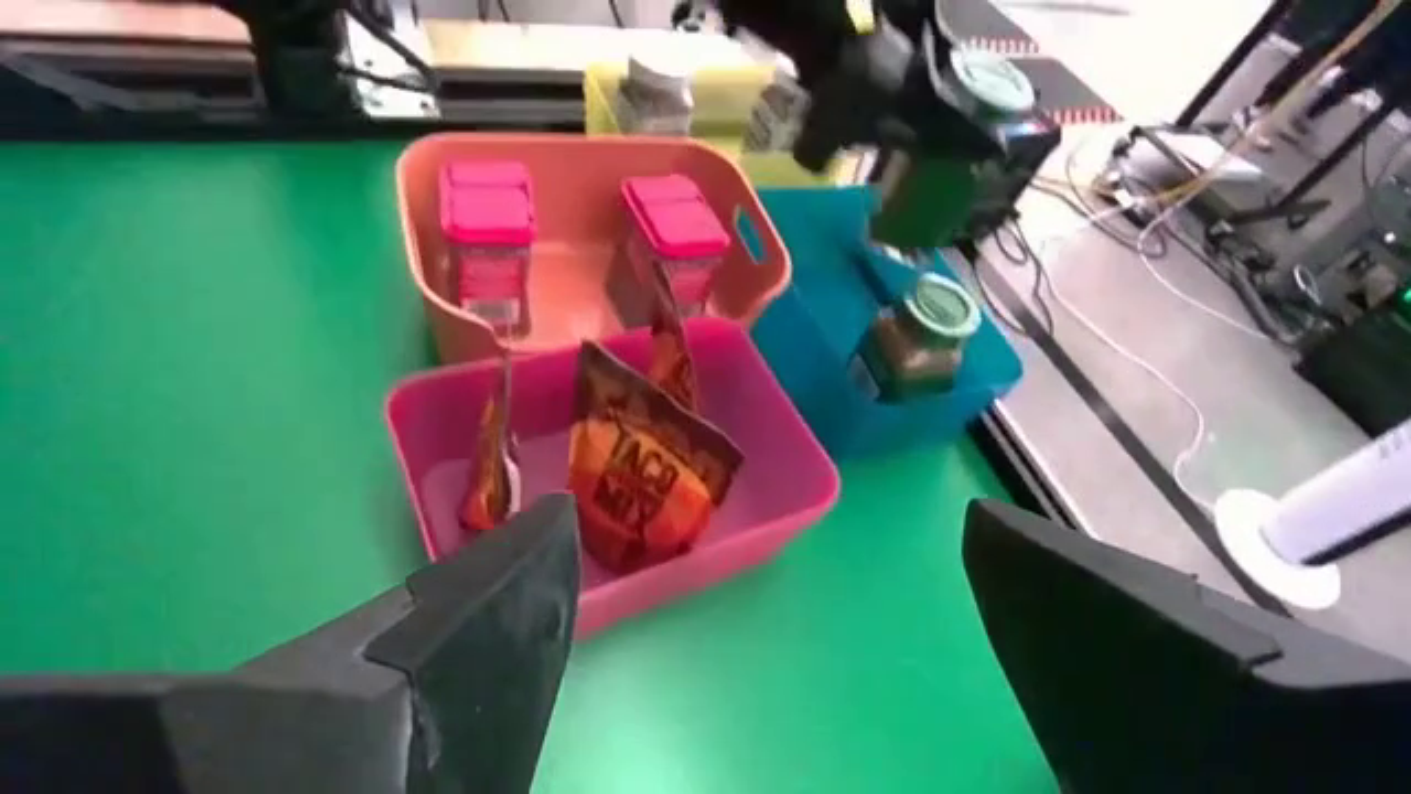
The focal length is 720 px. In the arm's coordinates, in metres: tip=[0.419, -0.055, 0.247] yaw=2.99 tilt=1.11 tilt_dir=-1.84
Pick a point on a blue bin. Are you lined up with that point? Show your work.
Blue bin: pixel (927, 409)
Spot straight below the gripper: below the picture
Gap right in the picture ~ 0.158 m
Gap up in the picture ~ 0.212 m
Picture right, in the arm's axes = (cos(yaw), sin(yaw)) = (cos(2.99), sin(2.99)) = (-0.989, 0.151)
Picture up, in the arm's axes = (-sin(yaw), cos(yaw)) = (-0.151, -0.989)
Move = gap right * picture right + gap up * picture up = 0.158 * (-0.989, 0.151) + 0.212 * (-0.151, -0.989) = (-0.188, -0.186) m
Target = tip + move = (0.419, -0.055) + (-0.188, -0.186) = (0.231, -0.241) m
Distance to move = sqrt((-0.188)**2 + (-0.186)**2) = 0.264 m
Lined up (within 0.02 m)? 0.264 >= 0.02, so no
